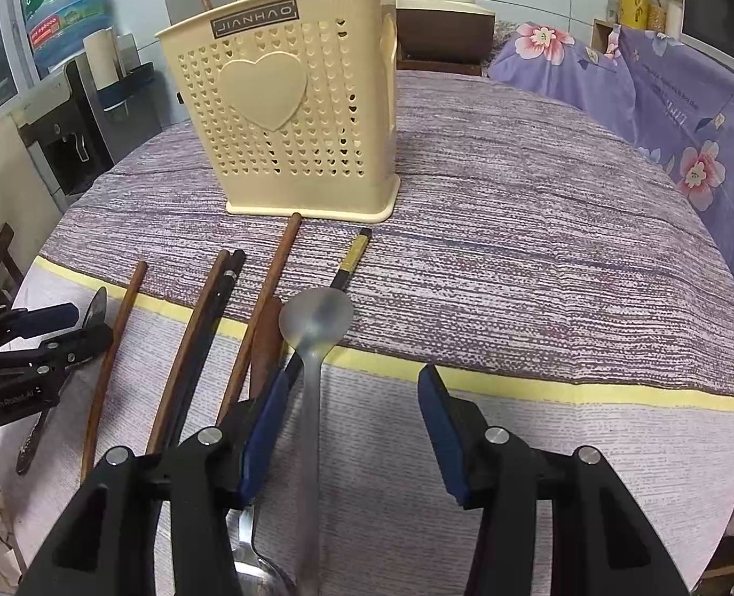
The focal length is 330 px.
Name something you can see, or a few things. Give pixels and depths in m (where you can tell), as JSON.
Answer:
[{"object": "cream perforated utensil holder", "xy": [293, 127], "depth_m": 0.171}, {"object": "matte grey spoon", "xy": [315, 330], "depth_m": 0.155}, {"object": "floral purple cover", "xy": [672, 116]}]

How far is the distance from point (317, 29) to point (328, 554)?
0.766 ft

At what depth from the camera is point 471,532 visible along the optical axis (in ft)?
0.332

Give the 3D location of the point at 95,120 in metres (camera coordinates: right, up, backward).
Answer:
(-0.721, 0.473, -0.547)

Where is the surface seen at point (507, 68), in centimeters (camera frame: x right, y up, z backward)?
(31.3, 49.4, -53.3)

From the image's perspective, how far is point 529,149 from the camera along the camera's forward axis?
0.912 feet

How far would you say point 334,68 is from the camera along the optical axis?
0.446 ft

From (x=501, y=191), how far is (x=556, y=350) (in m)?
0.136

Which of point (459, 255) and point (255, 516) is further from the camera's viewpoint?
point (459, 255)

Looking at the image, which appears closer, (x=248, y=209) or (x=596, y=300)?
(x=596, y=300)

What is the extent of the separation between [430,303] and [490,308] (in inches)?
1.30

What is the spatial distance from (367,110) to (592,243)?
176 mm

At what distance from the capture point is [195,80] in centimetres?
14.8

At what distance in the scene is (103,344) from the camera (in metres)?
0.157

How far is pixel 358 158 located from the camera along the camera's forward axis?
0.601 ft

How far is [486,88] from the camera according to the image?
40.2cm

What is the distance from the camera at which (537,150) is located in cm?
27.6

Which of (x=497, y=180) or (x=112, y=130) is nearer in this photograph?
(x=497, y=180)
